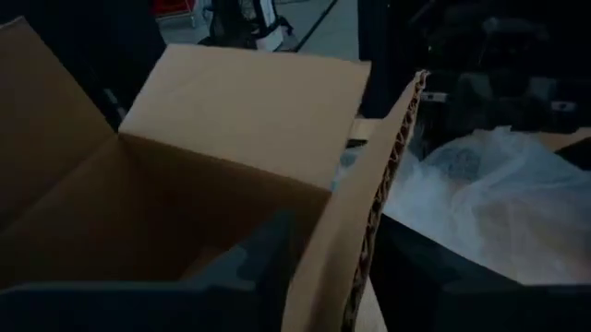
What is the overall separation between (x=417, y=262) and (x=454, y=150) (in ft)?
1.656

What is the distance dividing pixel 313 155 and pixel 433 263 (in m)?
0.166

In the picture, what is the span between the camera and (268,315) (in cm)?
6.6

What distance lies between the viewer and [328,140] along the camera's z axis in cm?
22.7

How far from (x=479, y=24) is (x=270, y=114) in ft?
1.035

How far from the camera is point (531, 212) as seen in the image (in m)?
0.491

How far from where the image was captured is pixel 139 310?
1.36 inches

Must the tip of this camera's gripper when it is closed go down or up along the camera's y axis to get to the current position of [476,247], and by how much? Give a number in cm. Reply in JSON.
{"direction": "down", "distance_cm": 10.5}

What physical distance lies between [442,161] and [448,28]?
217 millimetres

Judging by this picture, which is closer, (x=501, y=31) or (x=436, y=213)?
(x=501, y=31)

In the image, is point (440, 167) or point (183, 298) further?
point (440, 167)

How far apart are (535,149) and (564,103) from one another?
0.134 m

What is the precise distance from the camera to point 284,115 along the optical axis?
0.243 meters

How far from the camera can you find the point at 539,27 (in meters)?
0.320

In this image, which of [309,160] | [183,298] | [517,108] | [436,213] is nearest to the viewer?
[183,298]

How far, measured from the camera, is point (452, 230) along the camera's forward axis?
0.486 meters

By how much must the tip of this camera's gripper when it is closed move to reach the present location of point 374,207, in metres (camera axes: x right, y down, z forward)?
(0.012, -0.008, -0.023)

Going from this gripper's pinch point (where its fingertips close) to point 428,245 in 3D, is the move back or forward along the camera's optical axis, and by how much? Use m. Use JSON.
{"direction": "back", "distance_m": 0.035}

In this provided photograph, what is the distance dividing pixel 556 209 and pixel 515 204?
0.174ft

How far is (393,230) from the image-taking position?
8.5 cm

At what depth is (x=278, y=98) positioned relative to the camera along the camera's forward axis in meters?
0.248

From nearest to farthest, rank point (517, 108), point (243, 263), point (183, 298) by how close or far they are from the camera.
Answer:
1. point (183, 298)
2. point (243, 263)
3. point (517, 108)

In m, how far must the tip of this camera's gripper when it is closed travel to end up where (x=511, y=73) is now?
0.349

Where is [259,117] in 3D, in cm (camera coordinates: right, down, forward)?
(-3.2, -4.3, 24.9)

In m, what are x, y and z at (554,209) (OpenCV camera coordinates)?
(0.412, 0.066, 0.474)

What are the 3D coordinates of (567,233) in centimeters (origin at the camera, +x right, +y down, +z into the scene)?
(41.4, 10.0, 45.4)

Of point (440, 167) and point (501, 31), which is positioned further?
point (440, 167)
